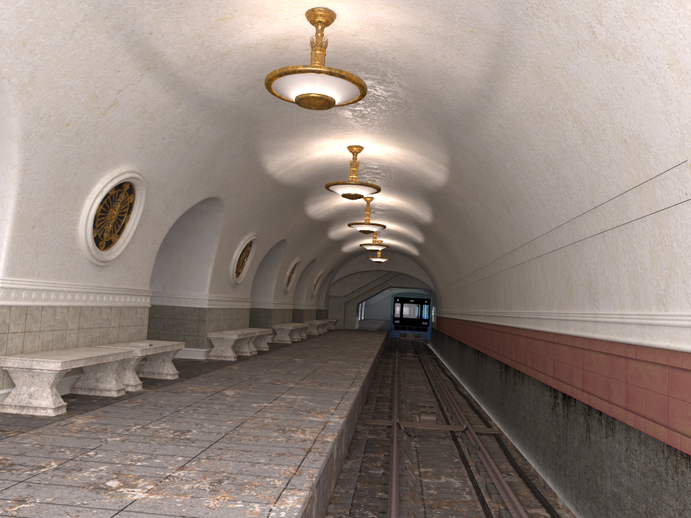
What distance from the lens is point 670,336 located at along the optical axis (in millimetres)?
4280

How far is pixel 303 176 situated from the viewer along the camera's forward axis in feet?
39.9

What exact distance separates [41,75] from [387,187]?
31.4 feet

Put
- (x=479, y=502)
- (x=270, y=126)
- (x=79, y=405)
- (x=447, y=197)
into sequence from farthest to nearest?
(x=447, y=197) → (x=270, y=126) → (x=479, y=502) → (x=79, y=405)

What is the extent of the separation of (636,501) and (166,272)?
29.4 feet

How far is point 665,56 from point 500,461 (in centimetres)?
688

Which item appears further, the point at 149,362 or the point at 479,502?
the point at 149,362

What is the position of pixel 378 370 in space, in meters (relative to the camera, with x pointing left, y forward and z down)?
(-1.18, 21.16, 3.95)

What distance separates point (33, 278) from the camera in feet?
19.5

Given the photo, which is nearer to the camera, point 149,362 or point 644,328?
point 644,328

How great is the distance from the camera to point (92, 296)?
7109 millimetres

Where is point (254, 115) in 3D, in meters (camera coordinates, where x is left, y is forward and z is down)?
(1.26, 8.27, -1.98)

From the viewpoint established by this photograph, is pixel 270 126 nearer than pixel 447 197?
Yes

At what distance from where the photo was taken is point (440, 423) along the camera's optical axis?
40.7ft

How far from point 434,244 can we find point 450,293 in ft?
11.9

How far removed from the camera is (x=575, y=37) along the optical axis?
14.1 feet

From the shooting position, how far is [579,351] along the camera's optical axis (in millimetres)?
6443

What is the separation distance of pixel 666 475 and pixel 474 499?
3331 mm

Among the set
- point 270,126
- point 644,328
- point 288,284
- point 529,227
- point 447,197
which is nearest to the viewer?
point 644,328

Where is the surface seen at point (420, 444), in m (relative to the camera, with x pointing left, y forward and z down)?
(-1.29, 10.29, 3.20)

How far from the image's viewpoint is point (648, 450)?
15.8 feet

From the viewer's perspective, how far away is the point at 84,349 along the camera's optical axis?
6.59 metres

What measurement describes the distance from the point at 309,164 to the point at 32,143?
650 centimetres
